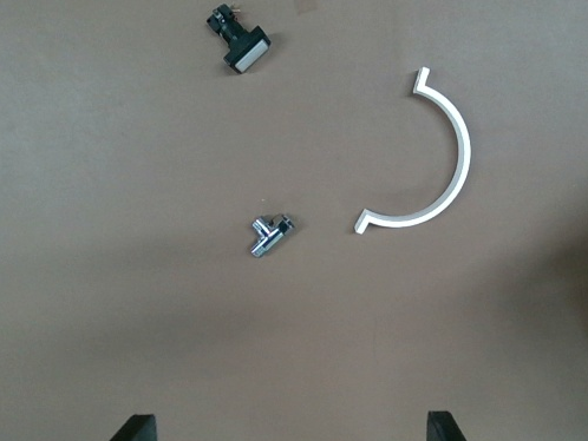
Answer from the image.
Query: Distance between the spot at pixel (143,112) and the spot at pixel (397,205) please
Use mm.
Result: It comes to 310 millimeters.
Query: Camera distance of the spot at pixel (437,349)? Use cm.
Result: That's 56.7 centimeters.
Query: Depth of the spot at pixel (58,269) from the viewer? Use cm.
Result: Maybe 57.7 centimeters.
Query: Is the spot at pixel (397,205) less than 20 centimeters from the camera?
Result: No
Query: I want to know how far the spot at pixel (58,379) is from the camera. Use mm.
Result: Somewhere near 604 millimeters.
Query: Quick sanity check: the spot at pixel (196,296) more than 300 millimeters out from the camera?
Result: Yes
